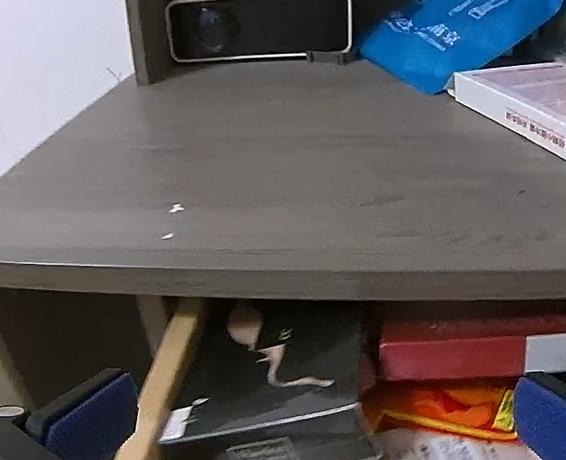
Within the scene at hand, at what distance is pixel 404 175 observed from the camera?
0.357 meters

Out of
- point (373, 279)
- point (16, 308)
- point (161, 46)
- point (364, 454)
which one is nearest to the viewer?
point (364, 454)

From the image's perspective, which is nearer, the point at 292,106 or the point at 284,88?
the point at 292,106

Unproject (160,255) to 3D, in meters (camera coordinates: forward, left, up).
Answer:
(0.297, 0.063, -0.013)

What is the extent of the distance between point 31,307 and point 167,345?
138 millimetres

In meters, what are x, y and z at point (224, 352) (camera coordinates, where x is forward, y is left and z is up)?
(0.297, 0.030, -0.063)

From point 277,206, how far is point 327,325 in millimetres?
82

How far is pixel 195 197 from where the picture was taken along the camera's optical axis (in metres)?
0.353

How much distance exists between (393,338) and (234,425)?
0.285 ft

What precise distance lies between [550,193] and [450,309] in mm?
100

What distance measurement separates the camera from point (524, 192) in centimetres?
32.7

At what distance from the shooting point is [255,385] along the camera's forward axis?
0.859 feet

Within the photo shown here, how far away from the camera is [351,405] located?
224mm

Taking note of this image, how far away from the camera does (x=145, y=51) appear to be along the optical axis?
0.586 meters

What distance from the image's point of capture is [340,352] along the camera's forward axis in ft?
0.854

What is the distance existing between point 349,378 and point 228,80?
41.2 cm

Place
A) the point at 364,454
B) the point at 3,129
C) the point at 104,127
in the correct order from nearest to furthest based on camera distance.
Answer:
the point at 364,454 → the point at 104,127 → the point at 3,129

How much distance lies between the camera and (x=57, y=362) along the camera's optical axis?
1.324 feet

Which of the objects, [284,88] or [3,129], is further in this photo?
[3,129]

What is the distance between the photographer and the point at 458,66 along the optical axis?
0.515 metres

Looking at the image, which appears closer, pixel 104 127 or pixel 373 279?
pixel 373 279

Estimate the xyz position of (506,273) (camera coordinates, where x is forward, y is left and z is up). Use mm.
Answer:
(262, -104, -20)

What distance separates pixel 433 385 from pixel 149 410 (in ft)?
0.460
